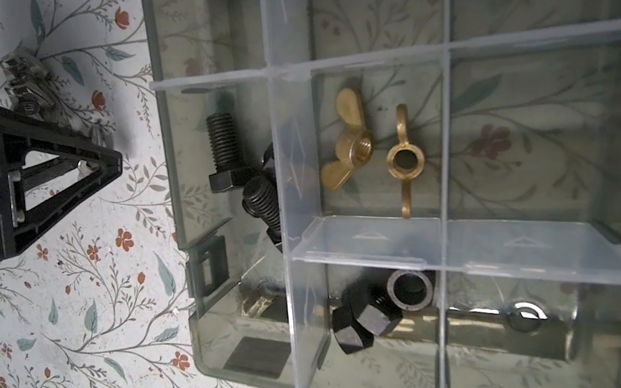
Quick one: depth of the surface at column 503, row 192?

approximately 7.2 inches

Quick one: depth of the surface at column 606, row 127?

approximately 6.6 inches

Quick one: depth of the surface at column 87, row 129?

approximately 10.0 inches

